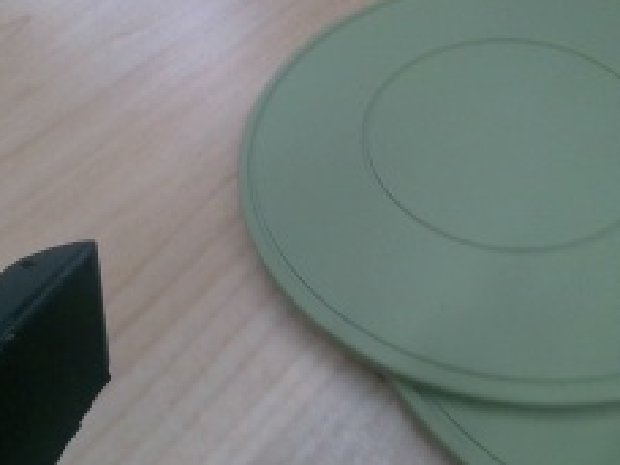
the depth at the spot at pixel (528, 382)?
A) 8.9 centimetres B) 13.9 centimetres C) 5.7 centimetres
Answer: B
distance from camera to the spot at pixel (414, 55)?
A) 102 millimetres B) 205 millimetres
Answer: B
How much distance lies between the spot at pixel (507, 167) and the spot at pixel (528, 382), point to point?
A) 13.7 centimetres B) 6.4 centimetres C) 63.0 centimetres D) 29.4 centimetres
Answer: B
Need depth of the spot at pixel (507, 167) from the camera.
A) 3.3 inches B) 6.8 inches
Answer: B
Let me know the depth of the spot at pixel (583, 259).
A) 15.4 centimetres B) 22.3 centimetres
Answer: A
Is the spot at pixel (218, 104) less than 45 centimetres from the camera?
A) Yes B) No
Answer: A
